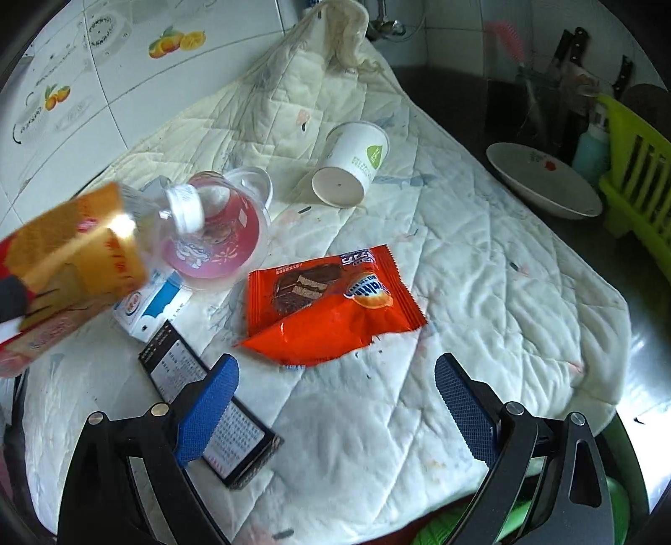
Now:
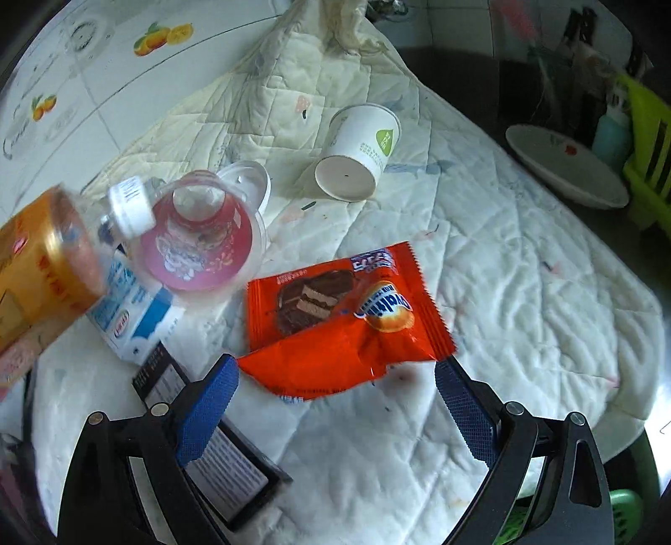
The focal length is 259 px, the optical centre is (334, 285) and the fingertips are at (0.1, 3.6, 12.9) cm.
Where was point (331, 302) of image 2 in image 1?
[323, 287]
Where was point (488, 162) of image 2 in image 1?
[467, 176]
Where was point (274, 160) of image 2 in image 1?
[275, 168]
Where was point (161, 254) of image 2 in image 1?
[173, 244]
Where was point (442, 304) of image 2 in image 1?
[417, 294]
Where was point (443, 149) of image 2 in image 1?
[427, 164]
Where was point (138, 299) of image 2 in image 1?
[151, 282]
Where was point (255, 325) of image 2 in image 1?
[254, 307]
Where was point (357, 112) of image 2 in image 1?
[351, 128]
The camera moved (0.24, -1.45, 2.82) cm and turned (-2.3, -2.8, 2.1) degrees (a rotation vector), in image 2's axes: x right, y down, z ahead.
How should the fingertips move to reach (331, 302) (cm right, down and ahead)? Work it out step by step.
Same point in image 1: (323, 287)
Lens distortion: small
Corrected for the turn = (323, 287) rotated by (2.3, 2.8, -2.1) degrees = (336, 277)
Shift in y = 277 − 302 = -25 px
Pixels from centre = 277 − 285 = -8 px
Depth = (focal length × move down − pixels from centre × move ahead) ÷ shift = (259 × (-1.45) − (-8) × 2.82) ÷ (-25) = (-375.55 − (-22.56)) ÷ (-25) = -352.99 ÷ (-25) = 14.1 cm
Right of the camera = (x − centre x) × depth ÷ focal length = (331 − 334) × 14.1 ÷ 259 = -0.2 cm
Down from the camera = (y − centre y) × depth ÷ focal length = (302 − 285) × 14.1 ÷ 259 = 0.9 cm
From the fingertips = (right, down, depth) − fingertips = (-0.2, 0.9, 14.1) − (0.1, 3.6, 12.9) = (-0.3, -2.7, 1.2) cm
Between the fingers? no
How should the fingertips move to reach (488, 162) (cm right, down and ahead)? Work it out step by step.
Same point in image 1: (467, 176)
Lens distortion: too large to triangulate
Depth by eye ≈ 20.6 cm
Right of the camera ≈ 15.5 cm
Down from the camera ≈ -12.4 cm
From the fingertips = (right, down, depth) − fingertips = (15.5, -12.4, 20.6) − (0.1, 3.6, 12.9) = (15.4, -16.0, 7.7) cm
Between the fingers? no
